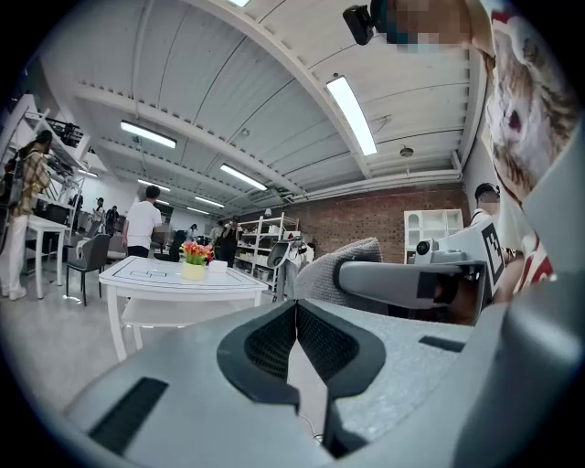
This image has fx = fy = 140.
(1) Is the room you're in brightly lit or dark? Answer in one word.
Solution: Bright
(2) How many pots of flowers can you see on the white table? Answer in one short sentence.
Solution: There is one pot of flowers on the white table.
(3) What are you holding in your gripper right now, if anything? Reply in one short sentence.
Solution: I'm not holding anything in my gripper.
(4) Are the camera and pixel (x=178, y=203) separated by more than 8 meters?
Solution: no
